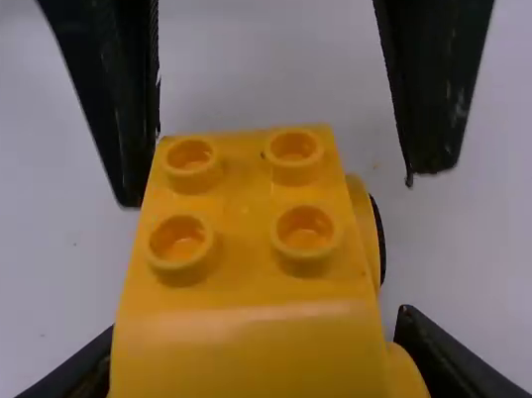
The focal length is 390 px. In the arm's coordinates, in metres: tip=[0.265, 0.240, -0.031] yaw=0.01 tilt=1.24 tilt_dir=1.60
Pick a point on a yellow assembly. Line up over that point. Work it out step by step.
Yellow assembly: pixel (249, 316)
Spot straight below the gripper: (274, 330)
Offset right in the image ≈ -0.002 m
Offset up in the image ≈ -0.014 m (measured parallel to the ground, though from here the point appears above the landing spot)
Image right, in the arm's axes = (cos(yaw), sin(yaw)) = (cos(0.01), sin(0.01)) = (1.000, 0.010)
Image up, in the arm's axes = (-sin(yaw), cos(yaw)) = (-0.010, 1.000)
Move = offset right × image right + offset up × image up = -0.002 × (1.000, 0.010) + (-0.014) × (-0.010, 1.000) = (-0.002, -0.014) m
Target = tip + move = (0.265, 0.240) + (-0.002, -0.014) = (0.263, 0.226) m
Distance to move = √((-0.002)² + (-0.014)²) = 0.014 m
Lined up before moving (within 0.02 m)? 0.014 < 0.02, so yes
